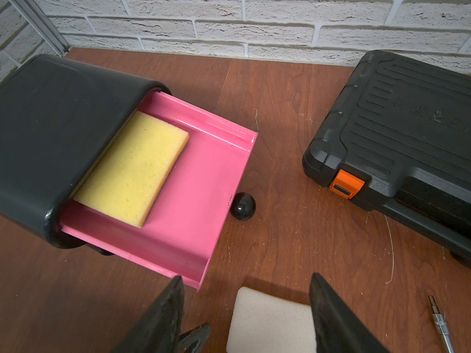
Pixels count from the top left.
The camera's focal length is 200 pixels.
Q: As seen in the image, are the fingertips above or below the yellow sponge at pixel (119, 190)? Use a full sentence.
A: The fingertips appear below the yellow sponge at pixel (119, 190) in the image.
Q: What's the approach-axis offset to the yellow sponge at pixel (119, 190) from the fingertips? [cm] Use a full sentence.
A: The forward distance from the fingertips along the gripper's pointing direction to the yellow sponge at pixel (119, 190) is 11.5 centimetres.
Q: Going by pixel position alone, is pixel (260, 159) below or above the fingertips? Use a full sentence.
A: Pixel (260, 159) appears above the fingertips in the image.
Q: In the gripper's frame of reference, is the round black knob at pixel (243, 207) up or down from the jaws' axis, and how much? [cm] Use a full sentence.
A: The gripper's vertical error to the round black knob at pixel (243, 207), expressed in its own frame, is 7.6 centimetres down.
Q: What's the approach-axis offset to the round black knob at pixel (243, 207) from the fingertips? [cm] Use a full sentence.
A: The forward distance from the fingertips along the gripper's pointing direction to the round black knob at pixel (243, 207) is 16.5 centimetres.
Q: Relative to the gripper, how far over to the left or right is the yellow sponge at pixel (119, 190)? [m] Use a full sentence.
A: Measured left/right from the fingertips, the yellow sponge at pixel (119, 190) sits 0.136 metres to the left.
